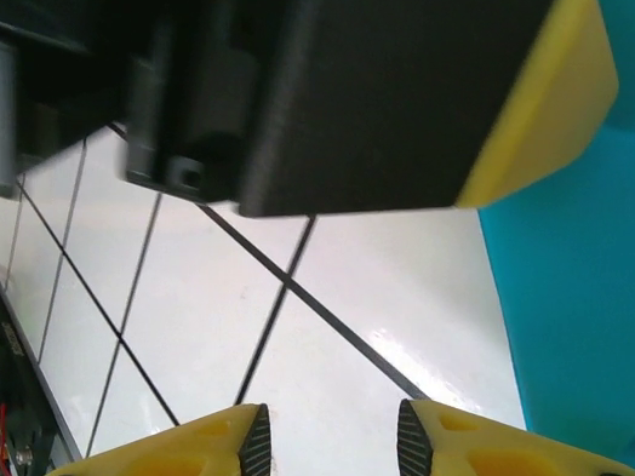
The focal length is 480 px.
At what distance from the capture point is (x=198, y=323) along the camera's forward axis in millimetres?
217

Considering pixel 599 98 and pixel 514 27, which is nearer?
pixel 514 27

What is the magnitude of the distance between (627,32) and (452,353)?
0.09m

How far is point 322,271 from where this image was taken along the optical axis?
16.5 centimetres

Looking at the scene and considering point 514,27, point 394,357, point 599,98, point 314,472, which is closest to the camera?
point 514,27

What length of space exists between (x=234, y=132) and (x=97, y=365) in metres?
0.26

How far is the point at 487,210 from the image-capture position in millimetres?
126

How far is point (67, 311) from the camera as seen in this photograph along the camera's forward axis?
32.6 cm

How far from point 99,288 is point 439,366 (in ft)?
0.75

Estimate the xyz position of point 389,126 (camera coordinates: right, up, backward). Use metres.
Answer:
(0.010, 0.016, -0.070)

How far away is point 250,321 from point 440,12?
0.491ft

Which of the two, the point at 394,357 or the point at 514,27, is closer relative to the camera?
the point at 514,27

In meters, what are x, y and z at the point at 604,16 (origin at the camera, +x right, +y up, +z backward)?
(0.065, 0.050, -0.108)

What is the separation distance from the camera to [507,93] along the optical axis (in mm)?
69

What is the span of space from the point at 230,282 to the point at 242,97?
13.2cm

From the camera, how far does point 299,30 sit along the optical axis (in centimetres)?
6.3

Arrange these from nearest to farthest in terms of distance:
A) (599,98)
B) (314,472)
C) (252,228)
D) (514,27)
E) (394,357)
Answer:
(514,27) → (599,98) → (394,357) → (314,472) → (252,228)

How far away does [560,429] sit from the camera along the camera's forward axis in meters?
0.11

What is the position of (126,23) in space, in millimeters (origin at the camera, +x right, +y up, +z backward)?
(-26, 29, -65)

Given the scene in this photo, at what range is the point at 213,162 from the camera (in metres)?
0.08

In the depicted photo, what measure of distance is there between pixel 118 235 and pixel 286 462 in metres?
0.16

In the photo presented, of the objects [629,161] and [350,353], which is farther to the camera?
[350,353]

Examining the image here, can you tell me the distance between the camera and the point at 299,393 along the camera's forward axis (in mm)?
172
